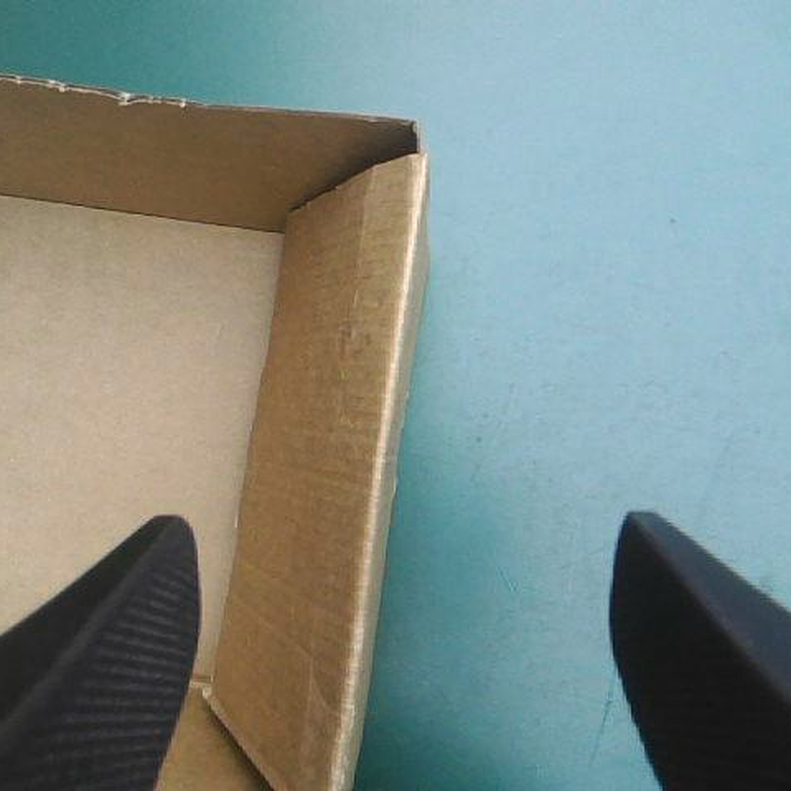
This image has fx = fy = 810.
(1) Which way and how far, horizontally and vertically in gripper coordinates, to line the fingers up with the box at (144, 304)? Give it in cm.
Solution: Left by 9.9 centimeters and down by 2.1 centimeters
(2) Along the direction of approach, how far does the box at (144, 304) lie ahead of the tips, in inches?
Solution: Roughly 8.1 inches
